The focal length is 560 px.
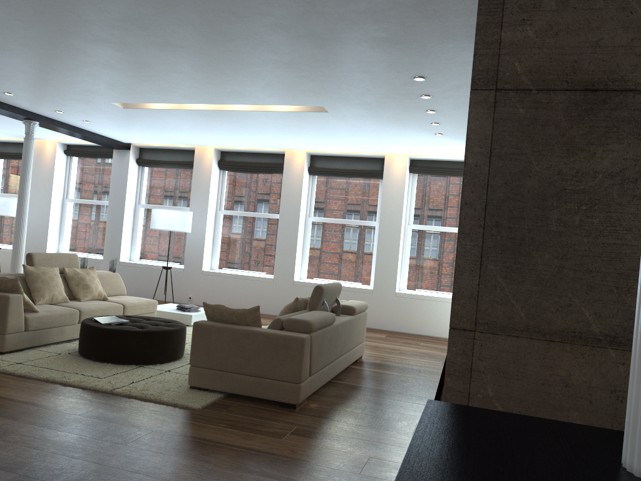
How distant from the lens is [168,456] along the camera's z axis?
327 cm

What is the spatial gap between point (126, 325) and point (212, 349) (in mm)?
1412

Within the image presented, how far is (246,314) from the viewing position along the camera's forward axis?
4.68m

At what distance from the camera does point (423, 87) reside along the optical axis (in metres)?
5.55

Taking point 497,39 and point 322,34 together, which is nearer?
point 497,39

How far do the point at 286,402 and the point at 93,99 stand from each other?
5128 millimetres

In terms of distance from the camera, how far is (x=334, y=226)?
10.1 meters

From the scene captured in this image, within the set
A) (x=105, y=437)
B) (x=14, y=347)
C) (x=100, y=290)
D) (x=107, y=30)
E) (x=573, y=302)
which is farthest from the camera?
(x=100, y=290)

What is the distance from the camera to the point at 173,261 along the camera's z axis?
11051 millimetres

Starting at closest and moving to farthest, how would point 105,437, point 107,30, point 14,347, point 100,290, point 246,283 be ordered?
point 105,437 → point 107,30 → point 14,347 → point 100,290 → point 246,283

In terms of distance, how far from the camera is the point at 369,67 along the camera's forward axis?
16.7 feet

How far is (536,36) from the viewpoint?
228 centimetres

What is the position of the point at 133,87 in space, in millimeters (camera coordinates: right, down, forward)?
(-2224, -1814, 6607)

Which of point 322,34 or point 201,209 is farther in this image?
point 201,209

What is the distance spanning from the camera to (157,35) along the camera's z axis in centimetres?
477

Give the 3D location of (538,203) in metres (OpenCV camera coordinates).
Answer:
(0.88, -0.15, 2.25)

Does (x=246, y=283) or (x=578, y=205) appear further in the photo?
(x=246, y=283)

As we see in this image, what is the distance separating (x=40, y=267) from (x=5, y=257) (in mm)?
6461

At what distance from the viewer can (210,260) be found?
10.8 m

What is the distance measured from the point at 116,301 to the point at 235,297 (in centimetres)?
336

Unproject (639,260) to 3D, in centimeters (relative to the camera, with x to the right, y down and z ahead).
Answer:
(123, 8, 214)

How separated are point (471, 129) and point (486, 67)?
0.26m

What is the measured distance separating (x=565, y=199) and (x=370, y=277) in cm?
773
